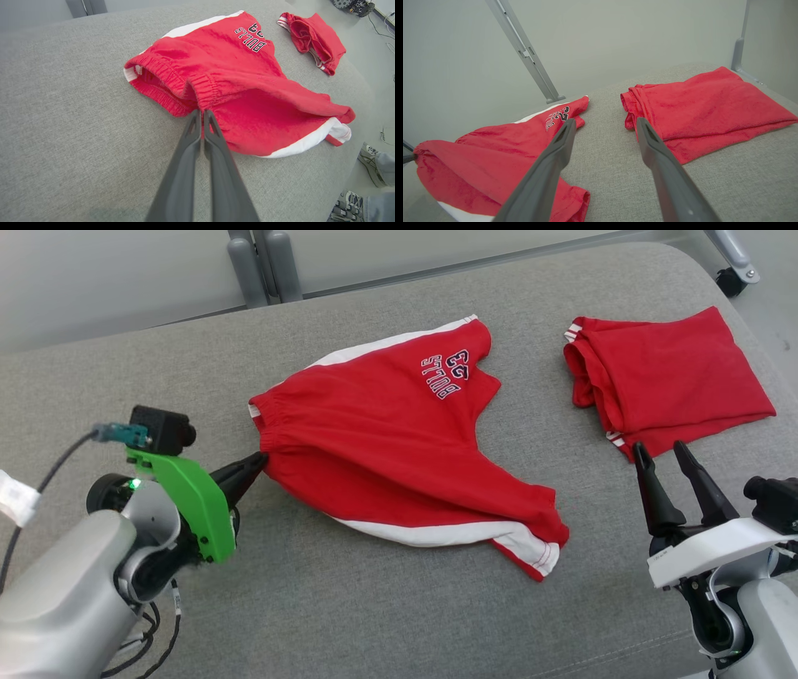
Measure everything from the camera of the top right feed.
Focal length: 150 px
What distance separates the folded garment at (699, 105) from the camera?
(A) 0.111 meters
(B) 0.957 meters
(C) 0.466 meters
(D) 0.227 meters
(D) 0.227 meters
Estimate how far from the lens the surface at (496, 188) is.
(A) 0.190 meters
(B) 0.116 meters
(A) 0.190 meters
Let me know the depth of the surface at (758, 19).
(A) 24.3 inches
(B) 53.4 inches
(A) 24.3 inches
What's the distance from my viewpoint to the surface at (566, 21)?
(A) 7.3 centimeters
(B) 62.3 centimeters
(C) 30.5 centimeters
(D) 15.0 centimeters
(B) 62.3 centimeters
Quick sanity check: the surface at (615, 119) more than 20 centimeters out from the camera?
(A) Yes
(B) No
(A) Yes
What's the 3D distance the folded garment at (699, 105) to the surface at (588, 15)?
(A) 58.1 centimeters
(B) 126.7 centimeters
(A) 58.1 centimeters
